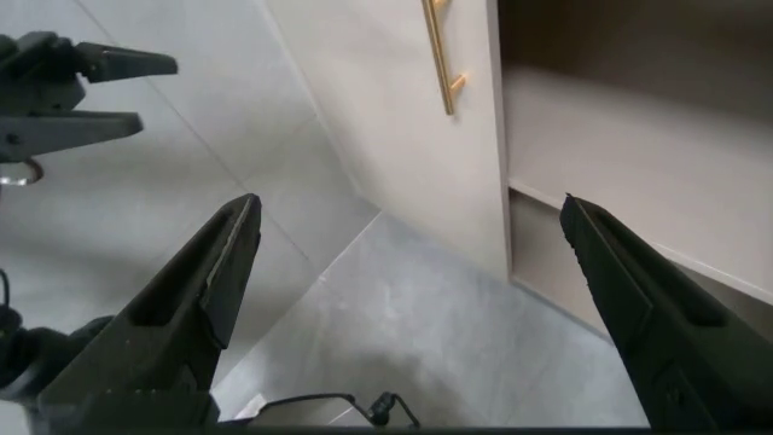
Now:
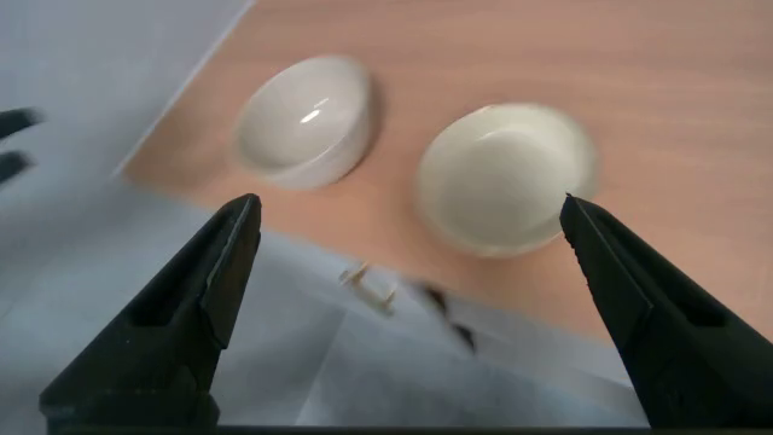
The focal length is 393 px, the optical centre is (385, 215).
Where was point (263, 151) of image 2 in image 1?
out of view
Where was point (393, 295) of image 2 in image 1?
[464, 74]
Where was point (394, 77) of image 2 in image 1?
out of view
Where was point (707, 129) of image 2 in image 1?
out of view
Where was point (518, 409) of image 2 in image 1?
[540, 353]
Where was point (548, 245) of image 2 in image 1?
out of view
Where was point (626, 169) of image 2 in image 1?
out of view
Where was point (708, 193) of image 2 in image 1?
out of view
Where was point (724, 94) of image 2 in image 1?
out of view
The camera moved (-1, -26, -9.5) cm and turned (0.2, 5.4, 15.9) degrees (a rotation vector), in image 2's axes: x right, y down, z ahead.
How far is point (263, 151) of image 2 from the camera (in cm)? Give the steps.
In image 1: out of view, so can't triangulate
Depth ≈ 40.3 cm
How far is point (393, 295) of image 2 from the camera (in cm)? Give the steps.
In image 1: (464, 74)
Lens distortion: small
Without the rotation = (464, 74) rotated by (-0.2, -5.4, -15.9) degrees = (386, 66)
Parallax in y = 66 − 295 = -229 px
Pixels from centre = 66 − 215 = -149 px
Depth = (focal length × move down − pixels from centre × move ahead) / parallax = (393 × (-26) − (-149) × (-9.5)) / (-229) = (-10218 − 1415.5) / (-229) = -11633.5 / (-229) = 50.8 cm
